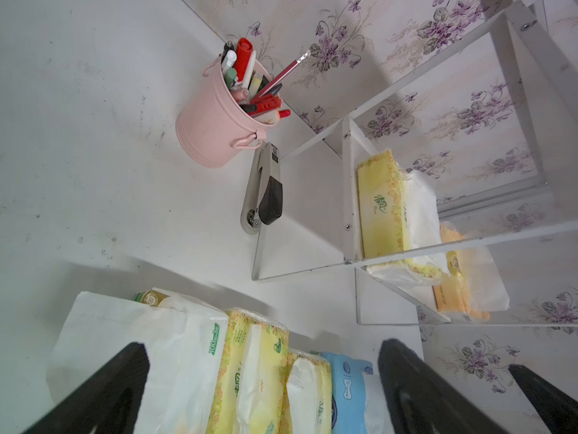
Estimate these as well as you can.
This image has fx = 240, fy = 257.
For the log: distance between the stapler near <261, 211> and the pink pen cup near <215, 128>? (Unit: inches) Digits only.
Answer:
4.7
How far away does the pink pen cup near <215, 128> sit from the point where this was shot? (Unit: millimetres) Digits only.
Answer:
292
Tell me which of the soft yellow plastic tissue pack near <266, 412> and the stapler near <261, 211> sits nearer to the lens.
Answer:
soft yellow plastic tissue pack
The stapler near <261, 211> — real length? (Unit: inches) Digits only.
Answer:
5.5
